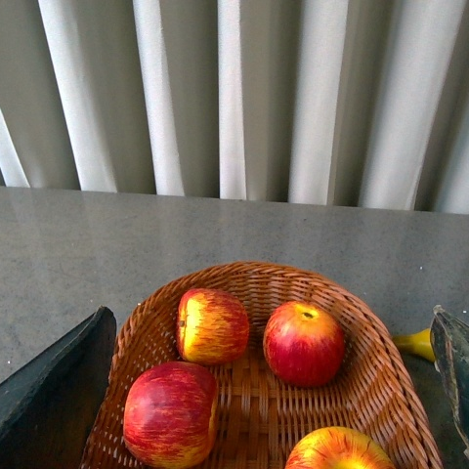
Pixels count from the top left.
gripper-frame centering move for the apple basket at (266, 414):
19 millimetres right / 220 millimetres down
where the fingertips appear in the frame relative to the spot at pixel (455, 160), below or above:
below
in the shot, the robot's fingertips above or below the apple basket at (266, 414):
above
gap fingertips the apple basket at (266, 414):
256 millimetres
